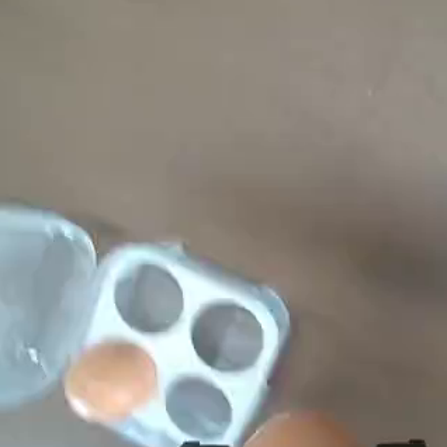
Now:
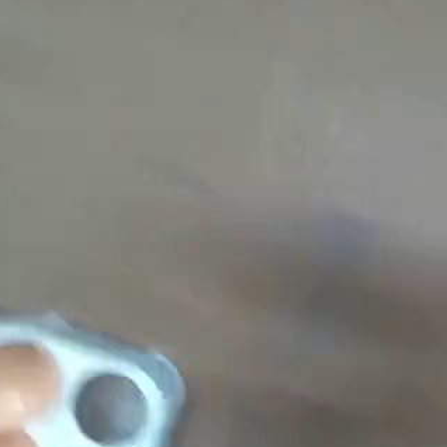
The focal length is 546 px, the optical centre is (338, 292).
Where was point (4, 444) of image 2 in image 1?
[129, 357]
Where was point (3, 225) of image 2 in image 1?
[131, 151]
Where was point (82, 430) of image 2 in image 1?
[197, 354]
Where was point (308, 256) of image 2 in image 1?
[427, 208]
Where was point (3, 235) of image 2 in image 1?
[131, 161]
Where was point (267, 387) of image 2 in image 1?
[371, 331]
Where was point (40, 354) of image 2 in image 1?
[167, 279]
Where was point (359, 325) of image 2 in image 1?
out of view
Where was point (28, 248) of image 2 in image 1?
[154, 175]
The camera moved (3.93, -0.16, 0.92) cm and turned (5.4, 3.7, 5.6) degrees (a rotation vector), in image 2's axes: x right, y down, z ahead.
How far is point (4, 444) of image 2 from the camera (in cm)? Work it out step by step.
In image 1: (129, 357)
Lens distortion: small
Without the rotation = (129, 357) rotated by (-5.4, -3.7, -5.6) degrees = (94, 435)
Shift in x = 94 - 4 = 90 px
Pixels from centre = 94 - 338 = -244 px
Depth = (focal length * move right - pixels from centre * move ahead) / shift = (546 * 3.93 - (-244) * 0.92) / 90 = (2145.78 - (-224.48)) / 90 = 2370.26 / 90 = 26.3 cm
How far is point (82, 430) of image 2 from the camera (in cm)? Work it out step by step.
In image 1: (197, 354)
Lens distortion: small
Without the rotation = (197, 354) rotated by (-5.4, -3.7, -5.6) degrees = (166, 424)
Shift in x = 166 - 82 = 84 px
Pixels from centre = 166 - 338 = -172 px
Depth = (focal length * move right - pixels from centre * move ahead) / shift = (546 * 3.93 - (-172) * 0.92) / 84 = (2145.78 - (-158.24)) / 84 = 2304.02 / 84 = 27.4 cm
